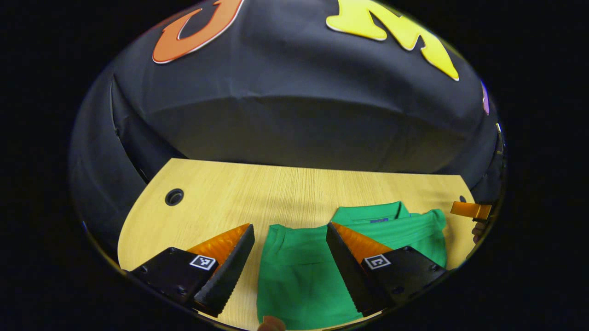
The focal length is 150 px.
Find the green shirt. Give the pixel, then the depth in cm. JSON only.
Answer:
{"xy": [299, 276], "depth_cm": 15.3}

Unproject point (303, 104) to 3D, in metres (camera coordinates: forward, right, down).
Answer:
(0.224, 0.016, -0.121)

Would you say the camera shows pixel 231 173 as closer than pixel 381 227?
No

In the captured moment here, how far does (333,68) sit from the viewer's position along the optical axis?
0.571 ft

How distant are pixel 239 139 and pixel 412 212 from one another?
16.21 inches

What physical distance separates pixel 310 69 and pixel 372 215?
0.978 feet

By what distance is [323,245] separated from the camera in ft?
0.624

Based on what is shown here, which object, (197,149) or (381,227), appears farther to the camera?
(197,149)

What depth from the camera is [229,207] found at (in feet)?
0.794

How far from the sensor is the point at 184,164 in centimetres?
32.4

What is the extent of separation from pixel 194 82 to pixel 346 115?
0.301m

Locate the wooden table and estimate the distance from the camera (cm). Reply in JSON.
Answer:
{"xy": [221, 202], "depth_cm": 24.7}

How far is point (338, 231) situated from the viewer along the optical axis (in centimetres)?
12.8

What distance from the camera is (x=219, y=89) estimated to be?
0.680 ft

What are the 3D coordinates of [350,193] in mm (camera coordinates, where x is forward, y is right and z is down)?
(274, 114, 56)

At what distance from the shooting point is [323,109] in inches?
8.94

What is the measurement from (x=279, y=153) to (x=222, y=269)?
0.264 m

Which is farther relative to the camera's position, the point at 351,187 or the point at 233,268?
the point at 351,187

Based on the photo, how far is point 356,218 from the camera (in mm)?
223
